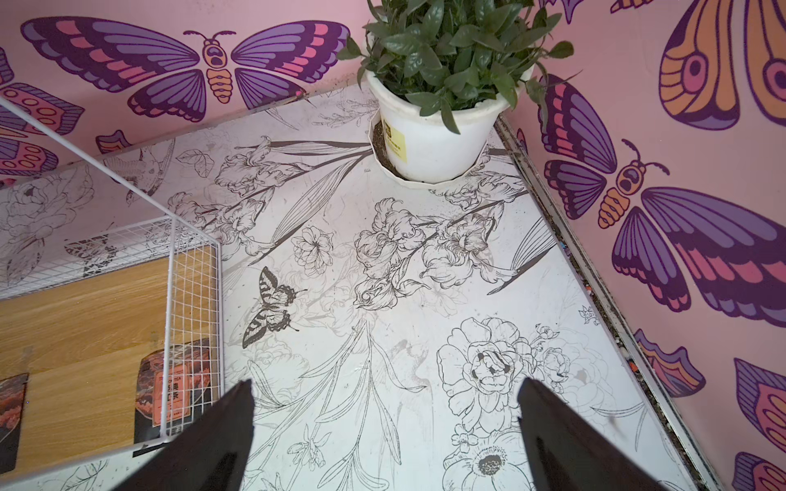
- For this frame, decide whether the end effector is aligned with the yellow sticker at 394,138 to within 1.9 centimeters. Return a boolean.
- False
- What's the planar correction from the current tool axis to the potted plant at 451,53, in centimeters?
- I'd say 4.7 centimeters right and 11.2 centimeters up.
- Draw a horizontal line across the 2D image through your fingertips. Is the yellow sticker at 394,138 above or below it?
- The yellow sticker at 394,138 appears above the fingertips in the 2D image.
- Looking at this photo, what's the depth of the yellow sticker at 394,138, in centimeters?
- The yellow sticker at 394,138 sits about 32.3 centimeters away.
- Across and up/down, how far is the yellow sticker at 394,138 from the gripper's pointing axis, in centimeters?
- You'd move 0.6 centimeters right and 4.3 centimeters up.
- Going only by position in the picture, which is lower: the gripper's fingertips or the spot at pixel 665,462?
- The spot at pixel 665,462 is lower in the picture.
